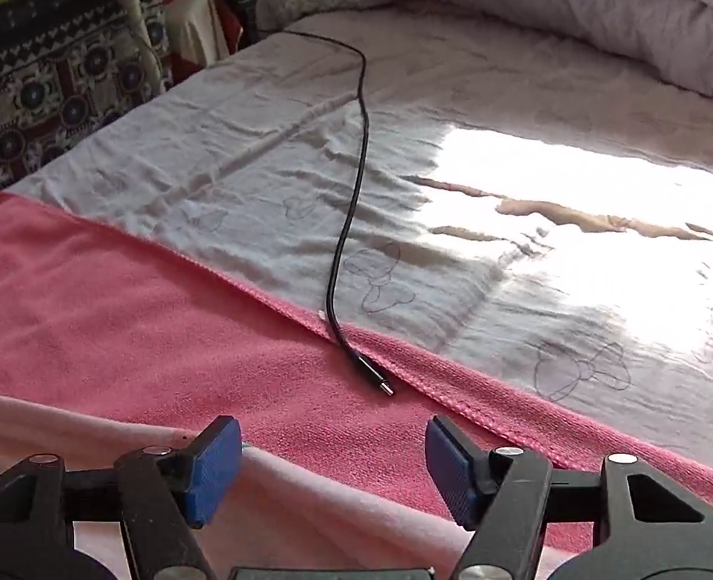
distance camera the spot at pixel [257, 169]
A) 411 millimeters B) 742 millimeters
A

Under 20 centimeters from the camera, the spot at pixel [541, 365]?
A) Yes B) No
B

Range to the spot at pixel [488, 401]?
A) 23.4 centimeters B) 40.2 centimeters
A

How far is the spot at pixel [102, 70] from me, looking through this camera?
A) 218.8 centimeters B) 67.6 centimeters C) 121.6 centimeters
C

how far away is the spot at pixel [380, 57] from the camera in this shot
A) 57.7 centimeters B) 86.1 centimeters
A

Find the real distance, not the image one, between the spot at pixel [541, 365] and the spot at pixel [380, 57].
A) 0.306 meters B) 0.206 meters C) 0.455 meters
C

